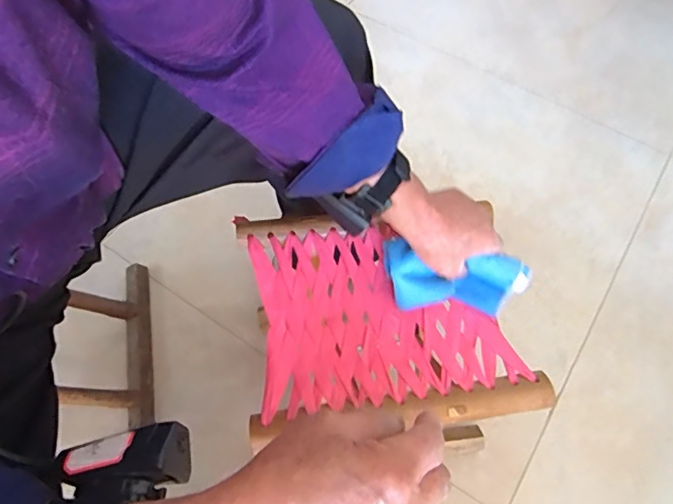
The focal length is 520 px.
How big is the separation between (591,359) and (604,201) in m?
0.324

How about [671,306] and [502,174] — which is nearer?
[671,306]

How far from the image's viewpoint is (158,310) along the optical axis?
2.958ft

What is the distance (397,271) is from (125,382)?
0.502m

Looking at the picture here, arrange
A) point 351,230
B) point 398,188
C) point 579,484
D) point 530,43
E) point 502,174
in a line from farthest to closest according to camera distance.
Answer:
point 530,43 → point 502,174 → point 579,484 → point 351,230 → point 398,188

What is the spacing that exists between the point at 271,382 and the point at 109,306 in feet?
1.347

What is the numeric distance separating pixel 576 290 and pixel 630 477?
318 millimetres

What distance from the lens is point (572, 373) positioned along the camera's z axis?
0.835 metres

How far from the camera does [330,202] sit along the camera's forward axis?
0.522 metres

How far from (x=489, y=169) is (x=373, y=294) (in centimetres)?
58.4

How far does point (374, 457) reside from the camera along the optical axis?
0.850 ft

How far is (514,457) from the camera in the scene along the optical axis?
77.1cm

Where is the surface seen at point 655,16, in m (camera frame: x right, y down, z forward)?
(0.791, -0.585, 1.283)

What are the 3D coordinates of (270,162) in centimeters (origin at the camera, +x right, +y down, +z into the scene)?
(-6.1, -8.2, 48.0)

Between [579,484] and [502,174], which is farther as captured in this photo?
[502,174]

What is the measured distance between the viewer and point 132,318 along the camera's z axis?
0.843 metres

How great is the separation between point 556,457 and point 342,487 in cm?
65.3

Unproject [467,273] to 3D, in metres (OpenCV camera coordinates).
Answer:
(0.149, 0.025, 0.594)

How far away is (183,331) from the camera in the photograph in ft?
2.903

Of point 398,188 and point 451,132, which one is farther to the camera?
point 451,132

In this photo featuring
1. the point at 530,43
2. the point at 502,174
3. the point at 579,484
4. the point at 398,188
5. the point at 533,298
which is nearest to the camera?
the point at 398,188

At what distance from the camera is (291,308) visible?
593 millimetres

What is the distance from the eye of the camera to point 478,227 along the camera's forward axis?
0.532 metres
